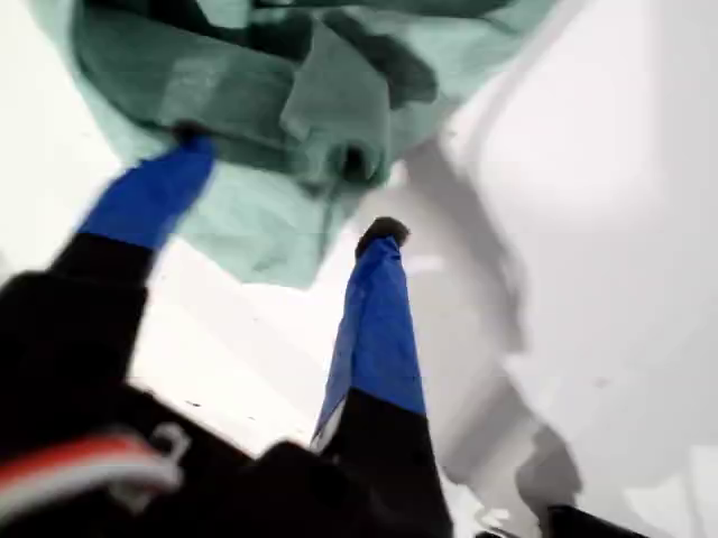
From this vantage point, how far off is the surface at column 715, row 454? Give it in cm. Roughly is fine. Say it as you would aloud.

Twenty-six centimetres

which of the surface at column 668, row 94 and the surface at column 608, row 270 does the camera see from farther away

The surface at column 608, row 270

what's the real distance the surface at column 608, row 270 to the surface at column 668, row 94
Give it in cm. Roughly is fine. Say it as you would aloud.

Seven centimetres

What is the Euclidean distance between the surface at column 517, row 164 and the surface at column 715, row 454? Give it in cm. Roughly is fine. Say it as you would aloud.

Seventeen centimetres

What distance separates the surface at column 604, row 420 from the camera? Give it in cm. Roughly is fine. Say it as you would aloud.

Twenty-seven centimetres

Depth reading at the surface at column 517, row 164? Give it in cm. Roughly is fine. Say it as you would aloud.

Twenty-two centimetres

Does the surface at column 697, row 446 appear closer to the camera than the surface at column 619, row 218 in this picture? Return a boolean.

False

